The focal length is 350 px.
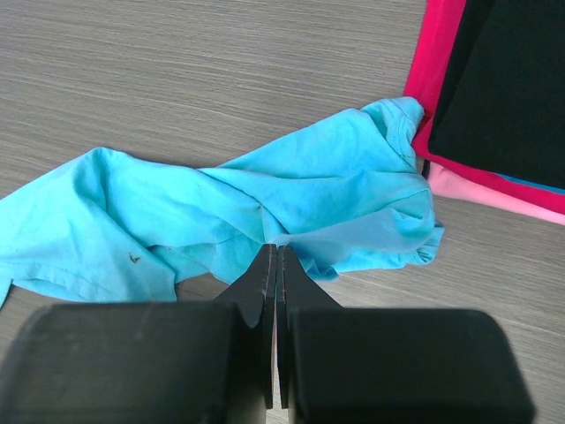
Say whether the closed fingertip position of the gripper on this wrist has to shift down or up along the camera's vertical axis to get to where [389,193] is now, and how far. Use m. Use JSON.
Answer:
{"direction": "up", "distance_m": 0.033}

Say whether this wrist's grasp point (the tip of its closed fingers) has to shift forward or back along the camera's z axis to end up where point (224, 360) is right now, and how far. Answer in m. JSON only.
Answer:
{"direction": "back", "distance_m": 0.111}

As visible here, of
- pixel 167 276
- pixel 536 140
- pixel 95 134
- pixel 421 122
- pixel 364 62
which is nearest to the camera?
pixel 536 140

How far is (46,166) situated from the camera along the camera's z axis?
1.317 feet

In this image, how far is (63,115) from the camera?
1.299ft

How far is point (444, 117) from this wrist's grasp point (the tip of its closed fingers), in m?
0.15

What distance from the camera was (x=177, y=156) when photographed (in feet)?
1.20

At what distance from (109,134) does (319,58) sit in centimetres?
24.2

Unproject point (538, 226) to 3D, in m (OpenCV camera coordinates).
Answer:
(0.221, 0.013, 0.297)

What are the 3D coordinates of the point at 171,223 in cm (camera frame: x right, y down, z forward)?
(-11.1, 1.1, 34.2)

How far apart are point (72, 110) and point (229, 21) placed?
0.21 meters

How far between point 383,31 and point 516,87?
0.504 feet

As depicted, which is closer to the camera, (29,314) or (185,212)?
(185,212)

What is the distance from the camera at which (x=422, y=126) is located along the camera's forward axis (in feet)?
0.91

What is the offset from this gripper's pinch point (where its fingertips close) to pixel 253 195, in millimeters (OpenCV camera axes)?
(-24, -32, 163)

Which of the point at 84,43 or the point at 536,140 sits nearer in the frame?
the point at 536,140

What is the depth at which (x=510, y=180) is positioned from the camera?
0.844ft

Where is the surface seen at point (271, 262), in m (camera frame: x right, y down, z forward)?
(-0.004, 0.018, 0.119)

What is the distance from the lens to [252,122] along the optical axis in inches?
13.77

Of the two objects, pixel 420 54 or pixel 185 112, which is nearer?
pixel 420 54

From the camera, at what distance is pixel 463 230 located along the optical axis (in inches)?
12.16

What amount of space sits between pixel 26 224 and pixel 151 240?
0.515ft

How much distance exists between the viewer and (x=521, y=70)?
0.688ft

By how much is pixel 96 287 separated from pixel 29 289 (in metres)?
0.09

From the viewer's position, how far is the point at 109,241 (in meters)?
0.35

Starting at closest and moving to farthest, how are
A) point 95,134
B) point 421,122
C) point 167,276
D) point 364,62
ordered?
point 421,122
point 364,62
point 167,276
point 95,134

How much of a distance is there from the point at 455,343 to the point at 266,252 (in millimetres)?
101
